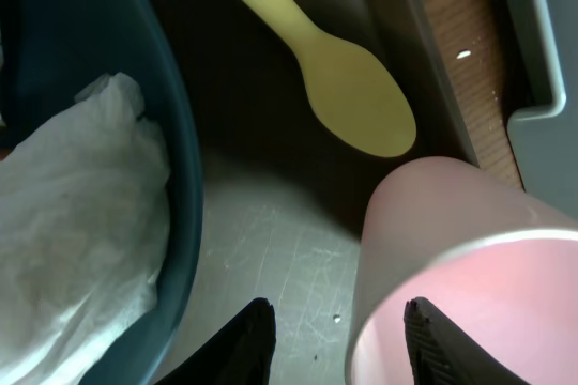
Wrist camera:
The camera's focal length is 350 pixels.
Operator: Along the line the hand is pointing, how far ahead of the fingertips does the yellow spoon at x=350, y=87 lie? No need to be exact.
Robot: 7 centimetres
Operator: What lateral offset do the fingertips have to make up to be aligned with the pink cup at x=474, y=279? No need to be exact.
Robot: 6 centimetres right
Operator: What's the remaining forward stroke to the pink cup at x=474, y=279? No need to be exact.
Robot: 4 centimetres
Operator: Alignment to the yellow spoon at x=350, y=87, two components please: lateral and vertical. No need to be exact.
Robot: 1 centimetre right, 5 centimetres up
